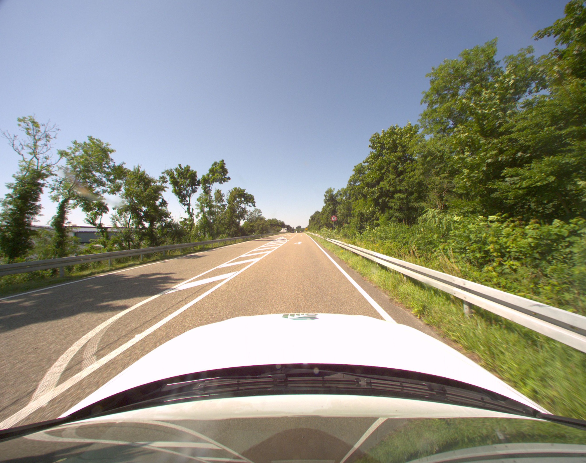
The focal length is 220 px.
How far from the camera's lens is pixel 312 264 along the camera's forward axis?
9.80m

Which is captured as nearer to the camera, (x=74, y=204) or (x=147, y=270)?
(x=147, y=270)

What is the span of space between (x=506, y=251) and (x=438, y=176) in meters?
12.3

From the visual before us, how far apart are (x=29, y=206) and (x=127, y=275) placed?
7.41 meters

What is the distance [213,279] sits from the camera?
23.2ft

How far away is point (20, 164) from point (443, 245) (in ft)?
60.6

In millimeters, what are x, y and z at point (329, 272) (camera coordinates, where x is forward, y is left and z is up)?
(7756, -1127, -1495)

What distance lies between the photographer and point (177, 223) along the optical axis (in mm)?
24973

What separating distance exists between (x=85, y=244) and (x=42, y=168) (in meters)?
4.99

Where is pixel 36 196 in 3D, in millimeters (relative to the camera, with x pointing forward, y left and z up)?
(10688, 12705, 1621)

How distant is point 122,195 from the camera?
1611 centimetres

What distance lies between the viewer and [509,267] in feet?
18.0

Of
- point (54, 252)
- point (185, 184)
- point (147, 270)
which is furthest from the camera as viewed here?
point (185, 184)

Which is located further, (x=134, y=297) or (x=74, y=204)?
(x=74, y=204)

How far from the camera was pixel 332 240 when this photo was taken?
18.7m

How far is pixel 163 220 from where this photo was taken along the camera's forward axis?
2664 cm

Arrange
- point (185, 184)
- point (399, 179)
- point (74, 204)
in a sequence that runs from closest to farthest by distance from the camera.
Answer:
1. point (74, 204)
2. point (399, 179)
3. point (185, 184)

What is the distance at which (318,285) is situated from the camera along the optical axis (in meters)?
5.99

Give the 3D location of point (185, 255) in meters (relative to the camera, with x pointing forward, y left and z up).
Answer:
(14.91, 7.58, -1.71)

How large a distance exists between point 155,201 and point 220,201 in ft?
82.4

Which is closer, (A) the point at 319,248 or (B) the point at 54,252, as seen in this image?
(B) the point at 54,252

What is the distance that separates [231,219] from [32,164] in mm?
35334

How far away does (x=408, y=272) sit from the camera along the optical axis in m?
4.94
